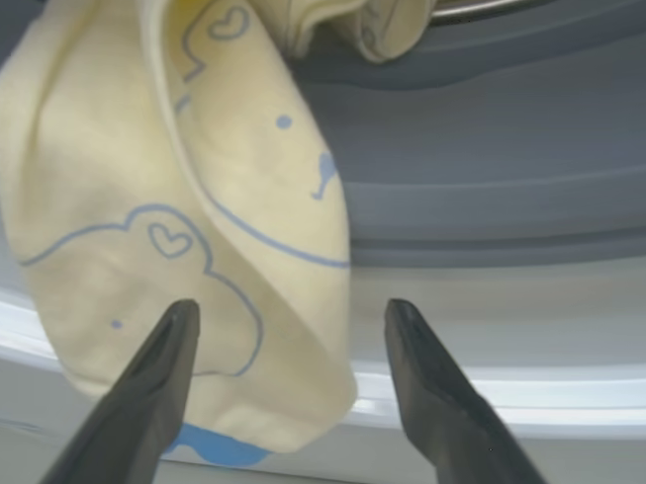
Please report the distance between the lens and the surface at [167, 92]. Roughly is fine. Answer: 10 cm
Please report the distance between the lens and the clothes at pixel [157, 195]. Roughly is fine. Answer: 11 cm
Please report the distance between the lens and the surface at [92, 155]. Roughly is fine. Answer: 10 cm
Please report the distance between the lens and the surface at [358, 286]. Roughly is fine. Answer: 14 cm
